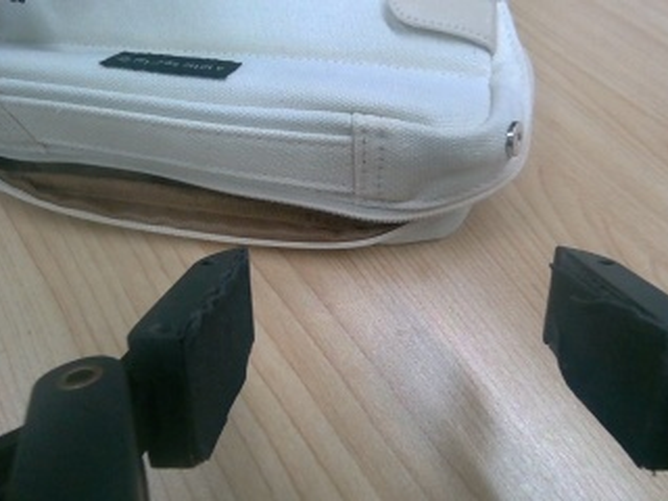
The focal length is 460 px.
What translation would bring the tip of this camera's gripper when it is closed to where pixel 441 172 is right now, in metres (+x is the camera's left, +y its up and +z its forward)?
(-0.016, 0.029, 0.018)

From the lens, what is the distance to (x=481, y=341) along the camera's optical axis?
147 millimetres

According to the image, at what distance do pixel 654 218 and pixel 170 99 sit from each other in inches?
6.83

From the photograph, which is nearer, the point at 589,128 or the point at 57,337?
the point at 57,337

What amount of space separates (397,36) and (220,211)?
8.8 centimetres

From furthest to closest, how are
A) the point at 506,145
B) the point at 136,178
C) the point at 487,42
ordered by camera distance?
the point at 136,178 → the point at 487,42 → the point at 506,145

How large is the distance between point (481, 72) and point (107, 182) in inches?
5.55

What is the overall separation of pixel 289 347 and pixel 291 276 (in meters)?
0.026

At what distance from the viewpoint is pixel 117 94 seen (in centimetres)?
13.7

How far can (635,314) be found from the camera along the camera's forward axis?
7.0cm

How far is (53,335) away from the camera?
160 millimetres

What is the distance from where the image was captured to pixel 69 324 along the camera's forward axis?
0.161 meters

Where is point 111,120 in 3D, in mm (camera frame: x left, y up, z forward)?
(67, 39, 140)

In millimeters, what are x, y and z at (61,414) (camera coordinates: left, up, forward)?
(34, -21, 59)

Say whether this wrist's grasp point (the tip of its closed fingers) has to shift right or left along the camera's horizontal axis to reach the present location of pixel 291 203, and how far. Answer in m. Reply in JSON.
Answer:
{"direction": "left", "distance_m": 0.029}

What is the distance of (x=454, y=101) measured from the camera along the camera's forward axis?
0.416ft

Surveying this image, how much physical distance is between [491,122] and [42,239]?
167 mm

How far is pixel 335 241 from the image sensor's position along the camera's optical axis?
16.0 centimetres

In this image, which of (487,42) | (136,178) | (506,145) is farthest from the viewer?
(136,178)

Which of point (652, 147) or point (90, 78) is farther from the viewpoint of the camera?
point (652, 147)

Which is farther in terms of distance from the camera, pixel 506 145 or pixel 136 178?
pixel 136 178

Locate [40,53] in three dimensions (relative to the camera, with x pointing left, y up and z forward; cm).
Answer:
(9.0, 6.1, 14.4)

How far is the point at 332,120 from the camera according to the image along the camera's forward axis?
125mm

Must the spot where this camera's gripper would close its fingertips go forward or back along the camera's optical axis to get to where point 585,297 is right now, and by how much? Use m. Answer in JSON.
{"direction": "back", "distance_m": 0.030}

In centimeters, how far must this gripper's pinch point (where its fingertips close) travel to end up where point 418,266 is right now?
5.2

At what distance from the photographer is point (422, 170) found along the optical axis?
12.9 centimetres

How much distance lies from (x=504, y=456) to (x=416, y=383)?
0.033 meters
